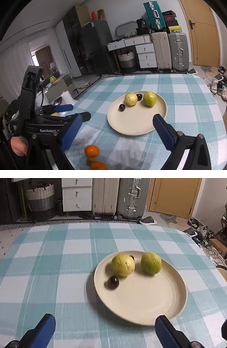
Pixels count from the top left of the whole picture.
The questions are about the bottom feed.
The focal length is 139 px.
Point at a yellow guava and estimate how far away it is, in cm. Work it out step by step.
Pixel: (122, 264)
Edge pixels: (112, 271), (133, 257)
Span in pixels = sqrt((133 - 112)**2 + (271 - 257)**2) = 25 px
Physical span ~ 5.8 cm
Distance = focal length * physical span / span in pixels = 139 * 5.8 / 25 = 32.2 cm
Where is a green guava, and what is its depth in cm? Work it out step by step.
Pixel: (151, 263)
Edge pixels: (151, 251), (151, 275)
Span in pixels = 275 - 251 = 24 px
Physical span ~ 6.1 cm
Distance = focal length * physical span / span in pixels = 139 * 6.1 / 24 = 35.3 cm
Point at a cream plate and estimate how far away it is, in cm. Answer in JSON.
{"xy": [145, 301], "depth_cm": 29.8}
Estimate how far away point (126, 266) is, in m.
0.307
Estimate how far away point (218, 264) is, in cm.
116.9
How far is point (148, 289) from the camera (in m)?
0.320
